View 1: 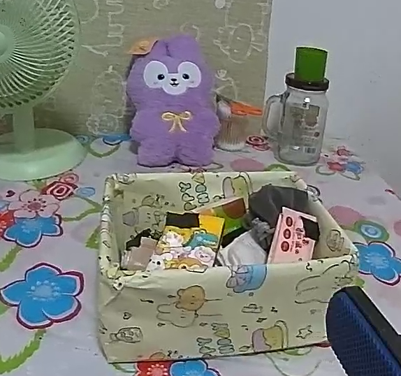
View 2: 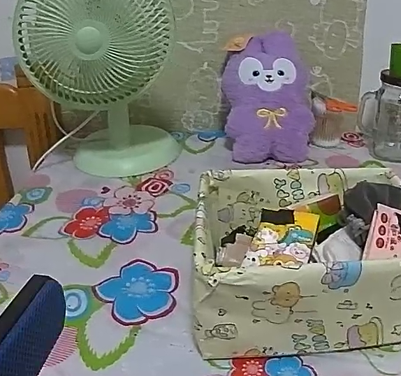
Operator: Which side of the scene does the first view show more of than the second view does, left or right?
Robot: right
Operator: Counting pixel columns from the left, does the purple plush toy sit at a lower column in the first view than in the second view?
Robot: yes
